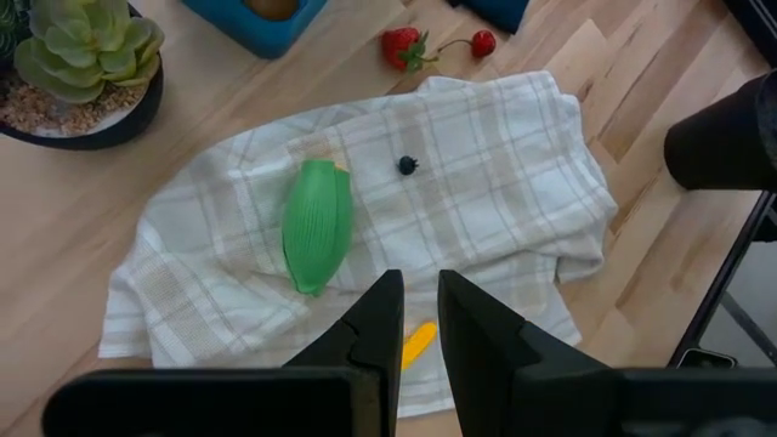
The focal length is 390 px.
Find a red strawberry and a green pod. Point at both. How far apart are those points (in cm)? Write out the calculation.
Red strawberry: pixel (403, 41), depth: about 32.7 cm
Green pod: pixel (317, 230), depth: about 25.0 cm
Difference in the image plane: about 16.5 cm
Depth difference = 32.7 - 25.0 = 7.7 cm
Distance = sqrt(difference in the image plane^2 + depth difference^2) = sqrt(16.5^2 + 7.7^2) = 18.2 cm
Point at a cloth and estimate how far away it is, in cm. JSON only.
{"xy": [498, 214], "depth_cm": 34.8}
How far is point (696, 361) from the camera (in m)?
0.395
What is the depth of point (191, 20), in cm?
29.6
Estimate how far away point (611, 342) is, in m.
0.394
